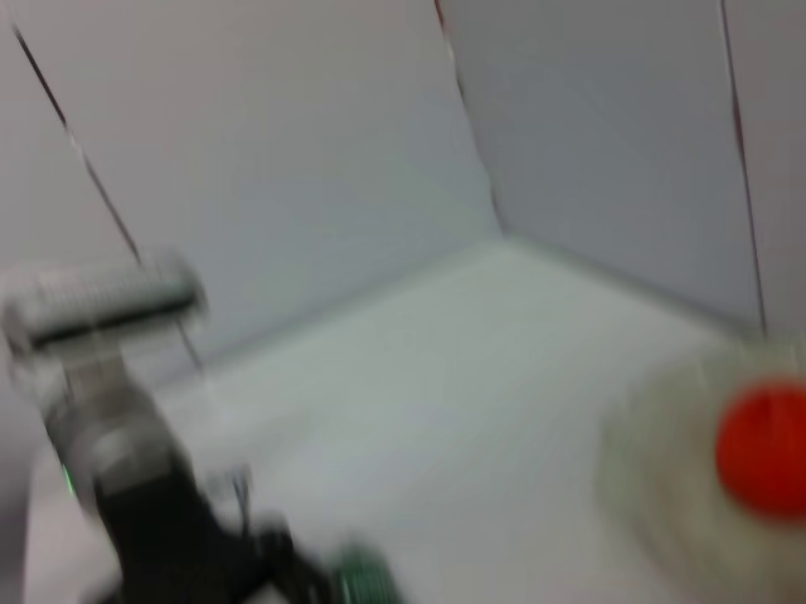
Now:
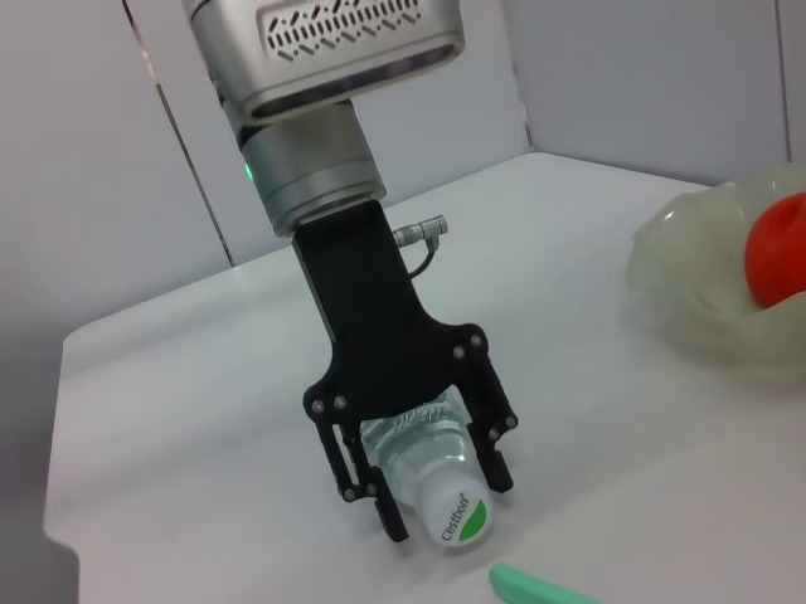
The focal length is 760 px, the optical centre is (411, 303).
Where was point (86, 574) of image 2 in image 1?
out of view
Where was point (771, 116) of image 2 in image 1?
[739, 257]
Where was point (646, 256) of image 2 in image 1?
[615, 458]
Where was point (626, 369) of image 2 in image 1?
[599, 583]
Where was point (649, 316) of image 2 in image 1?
[621, 503]
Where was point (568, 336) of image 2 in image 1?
[540, 524]
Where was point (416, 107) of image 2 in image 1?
[380, 197]
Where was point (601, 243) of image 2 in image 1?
[572, 381]
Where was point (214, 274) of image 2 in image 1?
[182, 384]
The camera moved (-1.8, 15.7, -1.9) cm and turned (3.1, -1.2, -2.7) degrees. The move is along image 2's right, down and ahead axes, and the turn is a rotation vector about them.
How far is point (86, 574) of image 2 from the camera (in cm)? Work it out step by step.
Match in image 1: out of view, so can't triangulate
Depth by eye ≈ 43.0 cm
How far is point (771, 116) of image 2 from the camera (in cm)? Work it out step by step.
Match in image 1: (739, 257)
Lens distortion: small
Corrected for the turn = (739, 257) rotated by (-3.1, 1.2, 2.7) degrees = (758, 314)
Disparity in y = 314 − 116 = 198 px
Pixels from centre = 314 − 303 = 11 px
Depth = (focal length × move down − pixels from centre × move ahead) ÷ disparity = (760 × 15.7 − 11 × (-1.9)) ÷ 198 = (11932 − (-20.9)) ÷ 198 = 11952.9 ÷ 198 = 60.4 cm
